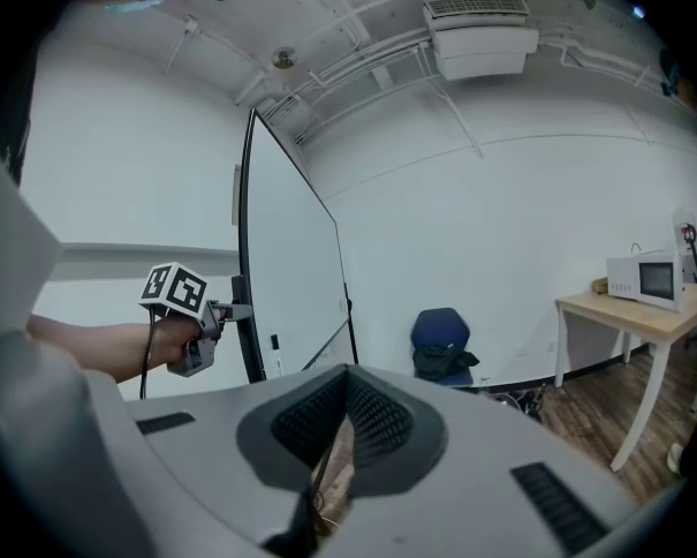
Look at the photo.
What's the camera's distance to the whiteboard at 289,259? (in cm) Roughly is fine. 61cm
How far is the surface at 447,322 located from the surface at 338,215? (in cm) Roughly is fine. 150cm
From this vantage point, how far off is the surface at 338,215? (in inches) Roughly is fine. 73in
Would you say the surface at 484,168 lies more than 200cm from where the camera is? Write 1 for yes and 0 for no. 0
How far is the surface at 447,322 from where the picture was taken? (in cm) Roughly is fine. 124cm
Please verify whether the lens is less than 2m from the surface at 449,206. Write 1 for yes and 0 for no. 1
